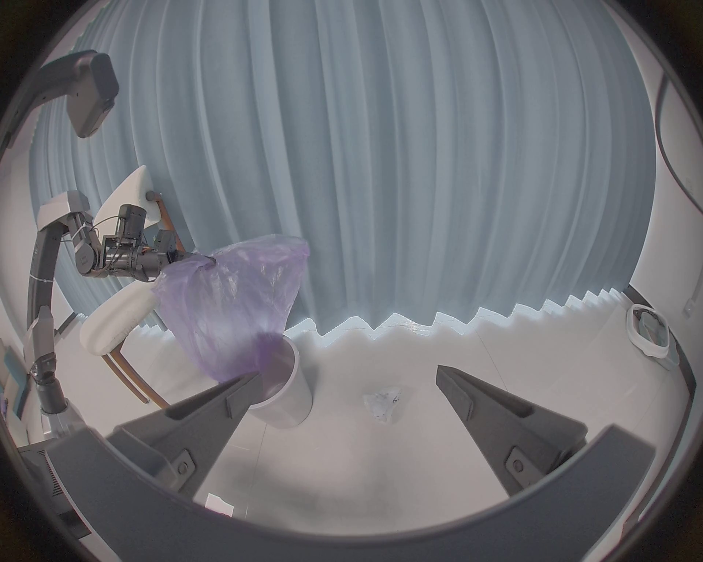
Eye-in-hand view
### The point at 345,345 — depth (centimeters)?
I'd estimate 74.8 centimeters.

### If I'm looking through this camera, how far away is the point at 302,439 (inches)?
That's 17.7 inches.

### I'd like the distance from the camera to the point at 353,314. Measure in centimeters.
Roughly 84.0 centimeters.

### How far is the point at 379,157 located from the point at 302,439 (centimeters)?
That's roughly 80.4 centimeters.

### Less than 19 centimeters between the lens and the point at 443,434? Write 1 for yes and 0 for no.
0

